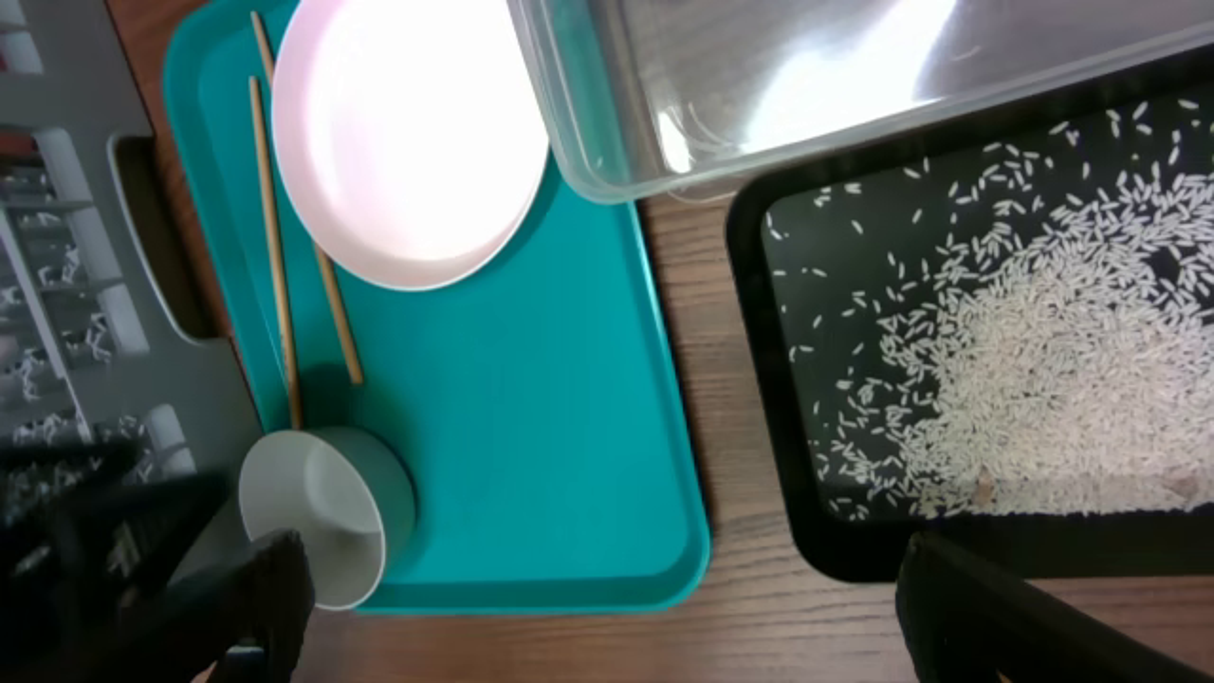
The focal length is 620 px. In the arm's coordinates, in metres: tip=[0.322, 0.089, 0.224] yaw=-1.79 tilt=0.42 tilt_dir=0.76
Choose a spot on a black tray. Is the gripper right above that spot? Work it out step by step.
Black tray: pixel (1144, 543)
Where the gripper would land: (762, 325)
Gap right in the picture ≈ 0.162 m
Gap up in the picture ≈ -0.080 m
Picture right, in the arm's axes = (cos(yaw), sin(yaw)) = (cos(-1.79), sin(-1.79)) = (-0.217, -0.976)
Picture up, in the arm's axes = (-sin(yaw), cos(yaw)) = (0.976, -0.217)
Move = gap right * picture right + gap up * picture up = 0.162 * (-0.217, -0.976) + (-0.080) * (0.976, -0.217) = (-0.113, -0.141) m
New position = tip + move = (0.322, 0.089) + (-0.113, -0.141) = (0.209, -0.052) m
Length of the move = sqrt((-0.113)^2 + (-0.141)^2) = 0.181 m
Lined up (within 0.02 m)? 0.181 >= 0.02, so no
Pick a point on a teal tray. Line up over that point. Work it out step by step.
Teal tray: pixel (520, 401)
Where the gripper would land: (762, 325)
Gap right in the picture ≈ -0.136 m
Gap up in the picture ≈ -0.057 m
Picture right, in the arm's axes = (cos(yaw), sin(yaw)) = (cos(-1.79), sin(-1.79)) = (-0.217, -0.976)
Picture up, in the arm's axes = (-sin(yaw), cos(yaw)) = (0.976, -0.217)
Move = gap right * picture right + gap up * picture up = -0.136 * (-0.217, -0.976) + (-0.057) * (0.976, -0.217) = (-0.026, 0.145) m
New position = tip + move = (0.322, 0.089) + (-0.026, 0.145) = (0.296, 0.234) m
Length of the move = sqrt((-0.026)^2 + 0.145^2) = 0.147 m
Lined up before moving (within 0.02 m)? 0.147 >= 0.02, so no
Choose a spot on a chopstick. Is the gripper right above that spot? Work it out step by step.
Chopstick: pixel (351, 350)
Where the gripper would land: (762, 325)
Gap right in the picture ≈ -0.259 m
Gap up in the picture ≈ -0.036 m
Picture right, in the arm's axes = (cos(yaw), sin(yaw)) = (cos(-1.79), sin(-1.79)) = (-0.217, -0.976)
Picture up, in the arm's axes = (-sin(yaw), cos(yaw)) = (0.976, -0.217)
Move = gap right * picture right + gap up * picture up = -0.259 * (-0.217, -0.976) + (-0.036) * (0.976, -0.217) = (0.021, 0.261) m
New position = tip + move = (0.322, 0.089) + (0.021, 0.261) = (0.343, 0.350) m
Length of the move = sqrt(0.021^2 + 0.261^2) = 0.262 m
Lined up (within 0.02 m)? 0.262 >= 0.02, so no
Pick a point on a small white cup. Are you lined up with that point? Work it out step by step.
Small white cup: pixel (327, 486)
Where the gripper would land: (762, 325)
Gap right in the picture ≈ -0.291 m
Gap up in the picture ≈ -0.139 m
Picture right, in the arm's axes = (cos(yaw), sin(yaw)) = (cos(-1.79), sin(-1.79)) = (-0.217, -0.976)
Picture up, in the arm's axes = (-sin(yaw), cos(yaw)) = (0.976, -0.217)
Move = gap right * picture right + gap up * picture up = -0.291 * (-0.217, -0.976) + (-0.139) * (0.976, -0.217) = (-0.073, 0.314) m
New position = tip + move = (0.322, 0.089) + (-0.073, 0.314) = (0.249, 0.403) m
Length of the move = sqrt((-0.073)^2 + 0.314^2) = 0.322 m
Lined up (within 0.02 m)? 0.322 >= 0.02, so no
